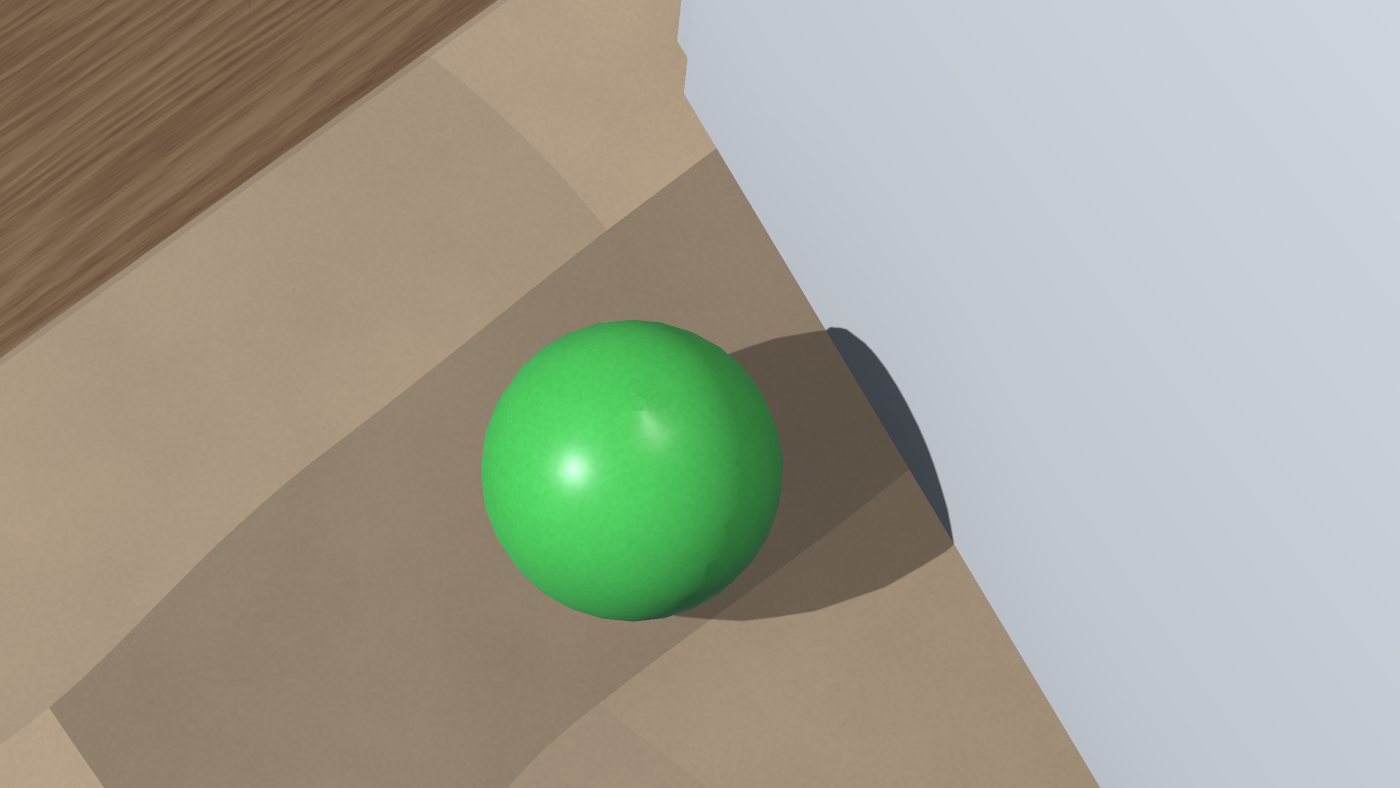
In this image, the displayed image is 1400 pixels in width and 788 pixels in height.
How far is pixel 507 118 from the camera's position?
0.644 metres

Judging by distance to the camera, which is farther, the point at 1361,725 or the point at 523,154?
the point at 523,154

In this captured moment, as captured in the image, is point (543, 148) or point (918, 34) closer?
point (918, 34)

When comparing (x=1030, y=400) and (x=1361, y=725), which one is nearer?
(x=1361, y=725)

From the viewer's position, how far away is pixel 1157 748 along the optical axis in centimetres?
57.1

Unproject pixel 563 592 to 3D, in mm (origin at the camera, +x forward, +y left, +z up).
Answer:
(586, 19, -28)

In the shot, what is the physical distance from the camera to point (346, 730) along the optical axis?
1.963 feet

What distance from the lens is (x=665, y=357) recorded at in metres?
0.582

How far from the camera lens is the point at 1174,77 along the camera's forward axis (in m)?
0.470

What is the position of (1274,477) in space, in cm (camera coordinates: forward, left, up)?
(49.2, -6.7, -1.0)

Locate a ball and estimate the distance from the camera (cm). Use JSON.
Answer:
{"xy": [632, 470], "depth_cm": 57.4}

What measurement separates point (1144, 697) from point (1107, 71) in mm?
113

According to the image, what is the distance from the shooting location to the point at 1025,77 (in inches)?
20.16

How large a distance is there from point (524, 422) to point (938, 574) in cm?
7.2

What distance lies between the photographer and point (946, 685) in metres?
0.607

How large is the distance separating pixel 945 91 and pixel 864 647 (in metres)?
0.102

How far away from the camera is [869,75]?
565 mm

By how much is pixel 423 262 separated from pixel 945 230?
0.102 metres
